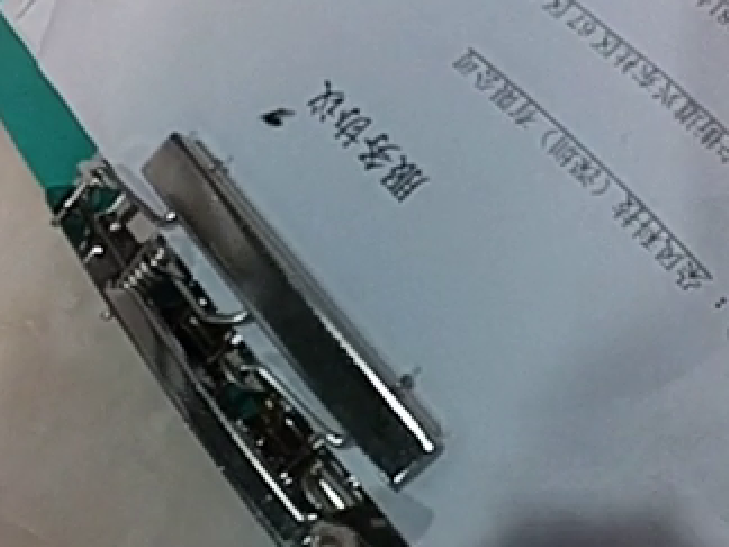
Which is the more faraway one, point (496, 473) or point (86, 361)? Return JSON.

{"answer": "point (86, 361)"}

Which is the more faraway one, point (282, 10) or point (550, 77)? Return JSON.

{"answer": "point (282, 10)"}

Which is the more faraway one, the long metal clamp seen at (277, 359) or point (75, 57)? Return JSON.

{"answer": "point (75, 57)"}

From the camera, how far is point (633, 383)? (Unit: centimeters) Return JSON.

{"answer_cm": 10}

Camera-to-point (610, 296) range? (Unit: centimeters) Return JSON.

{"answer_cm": 10}

